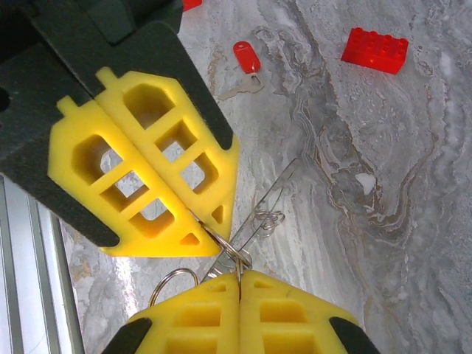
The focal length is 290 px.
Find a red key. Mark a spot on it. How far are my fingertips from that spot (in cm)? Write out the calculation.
Where the fingertips would meet: at (240, 286), depth ≈ 9.3 cm
Red key: at (245, 56), depth ≈ 33.4 cm
Forward = object depth − fingertip depth = 33.4 − 9.3 = 24.1 cm
Right of the fingertips ≈ 0.9 cm
Down from the fingertips ≈ -17.6 cm
Straight-line distance = √(forward² + right² + down²) = √(24.1² + 0.9² + (-17.6)²) = 29.9 cm
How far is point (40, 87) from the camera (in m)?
0.063
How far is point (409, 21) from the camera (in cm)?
34.8
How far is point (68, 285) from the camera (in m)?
0.259
